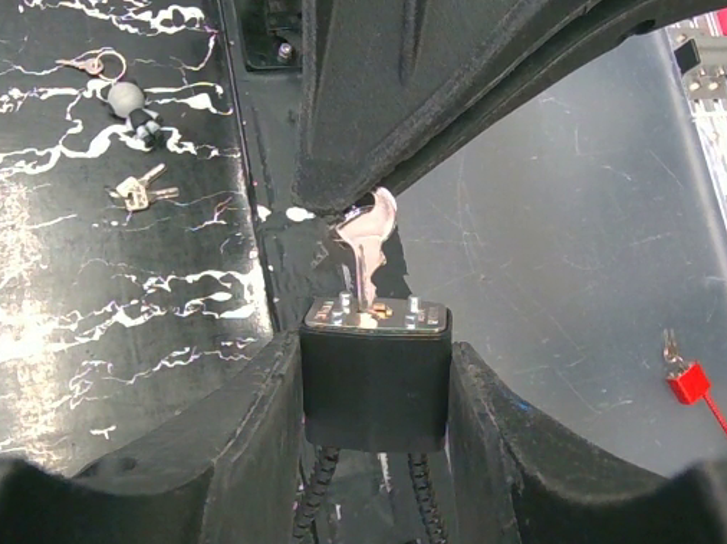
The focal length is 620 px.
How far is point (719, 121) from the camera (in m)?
0.714
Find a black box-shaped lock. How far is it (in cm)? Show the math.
Pixel: (375, 352)
Edges: (375, 302), (375, 451)
Apparent size = 451 − 302 = 149 px
Real size ≈ 3.4 cm
Depth = focal length × real size ÷ apparent size = 620 × 3.4 ÷ 149 = 14.1 cm
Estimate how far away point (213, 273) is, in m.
0.486
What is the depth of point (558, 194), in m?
0.613
